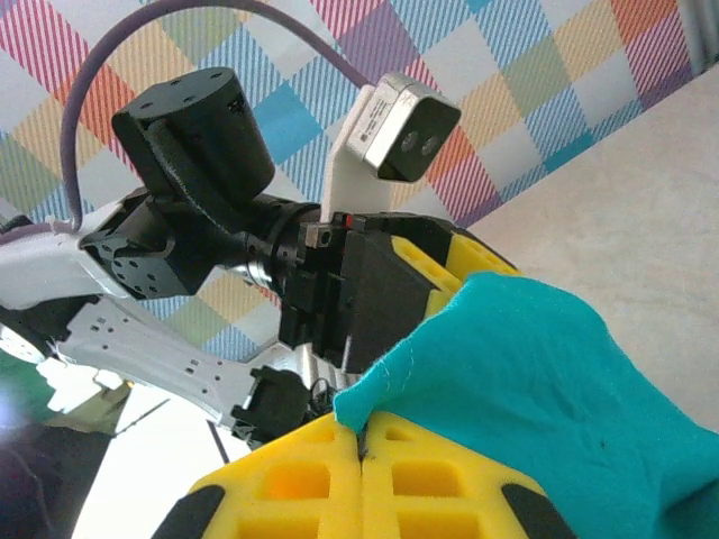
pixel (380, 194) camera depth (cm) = 23
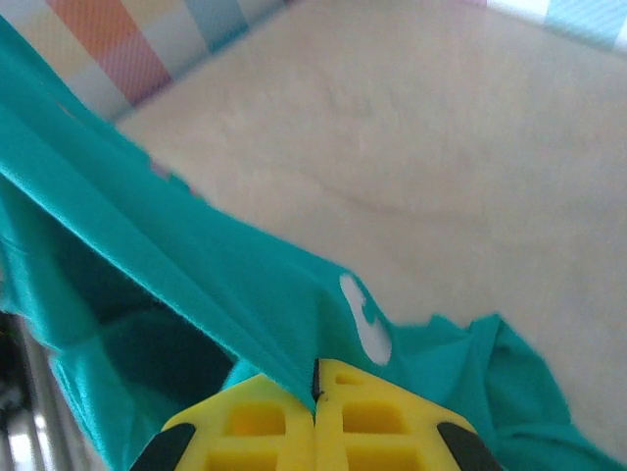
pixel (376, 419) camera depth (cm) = 7
